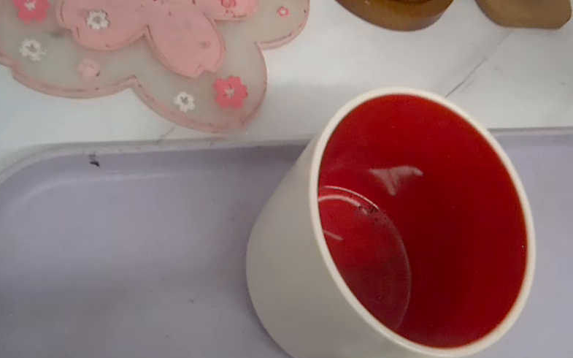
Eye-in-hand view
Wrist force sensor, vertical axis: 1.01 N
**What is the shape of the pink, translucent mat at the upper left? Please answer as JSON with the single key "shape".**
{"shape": "flower"}

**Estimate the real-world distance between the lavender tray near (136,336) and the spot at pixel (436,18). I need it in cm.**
24.6 cm.

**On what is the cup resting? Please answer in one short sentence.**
The cup is resting on a lavender tray.

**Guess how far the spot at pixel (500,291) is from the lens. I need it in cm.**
16.3 cm.

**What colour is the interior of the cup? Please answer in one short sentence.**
The interior of the cup is red.

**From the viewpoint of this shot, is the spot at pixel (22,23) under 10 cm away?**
No.

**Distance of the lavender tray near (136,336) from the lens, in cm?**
18.8 cm.

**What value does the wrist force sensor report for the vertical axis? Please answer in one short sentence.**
The wrist force sensor reports 1.01 N for the vertical axis.

